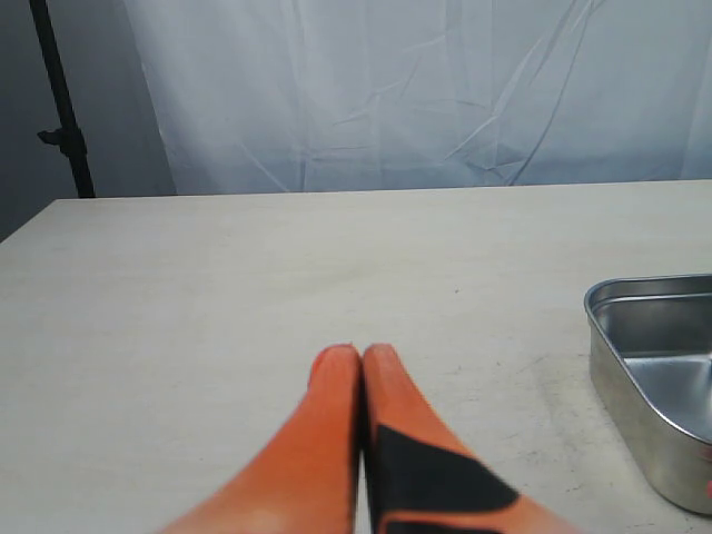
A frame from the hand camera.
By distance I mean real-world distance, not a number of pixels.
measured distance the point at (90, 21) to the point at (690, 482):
771 mm
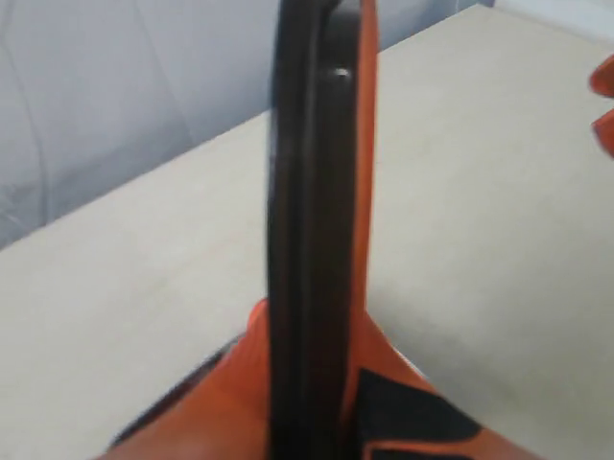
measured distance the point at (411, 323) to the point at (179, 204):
307 mm
